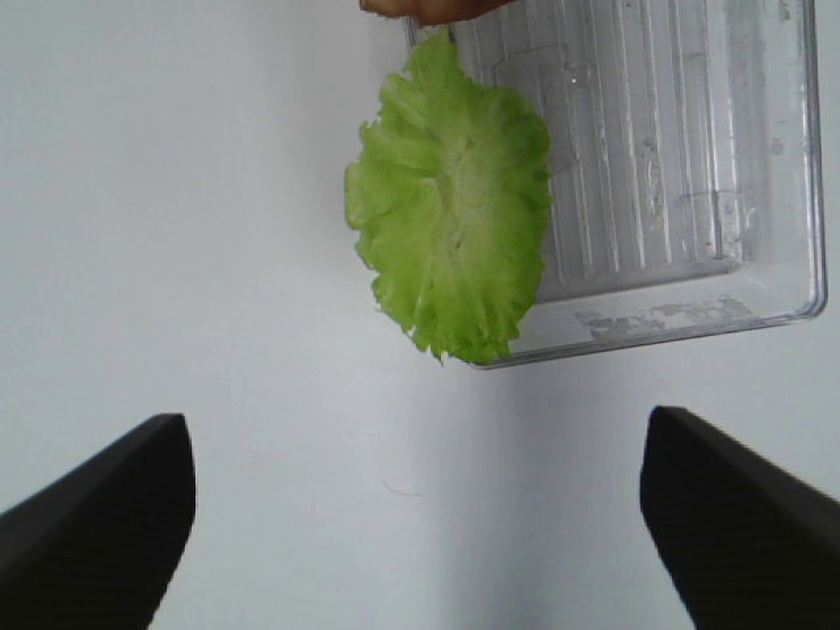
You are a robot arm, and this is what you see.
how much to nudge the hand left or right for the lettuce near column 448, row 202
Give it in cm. 1.2 centimeters right
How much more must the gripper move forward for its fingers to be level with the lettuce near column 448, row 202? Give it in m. 0.120 meters
